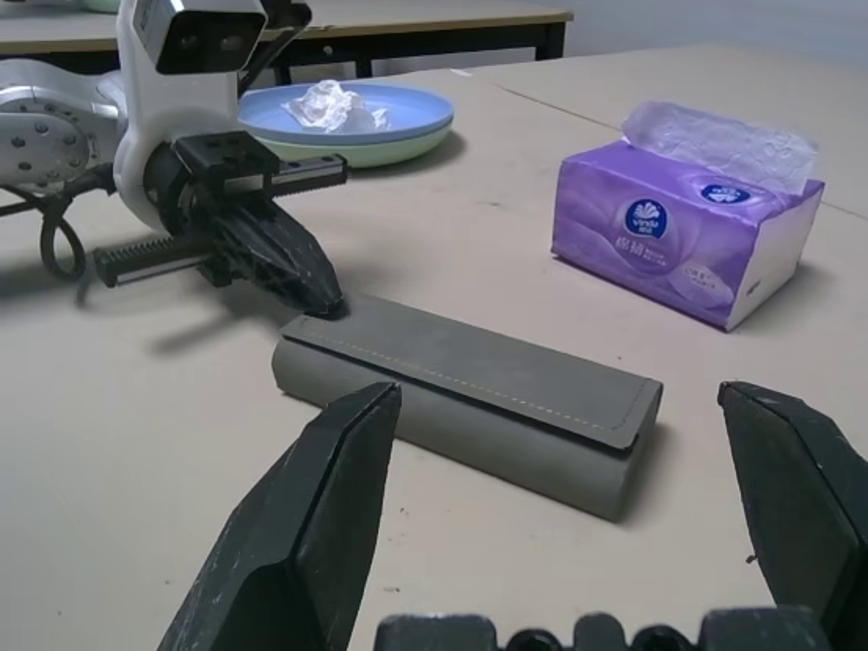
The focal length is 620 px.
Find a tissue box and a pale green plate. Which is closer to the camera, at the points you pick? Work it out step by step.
Tissue box: pixel (696, 239), depth ≈ 31.3 cm
Pale green plate: pixel (371, 156), depth ≈ 49.1 cm
Depths: 31.3 < 49.1
Closer: tissue box
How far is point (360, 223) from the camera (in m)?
0.43
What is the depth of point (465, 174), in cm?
51.5
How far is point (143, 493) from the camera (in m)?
0.22
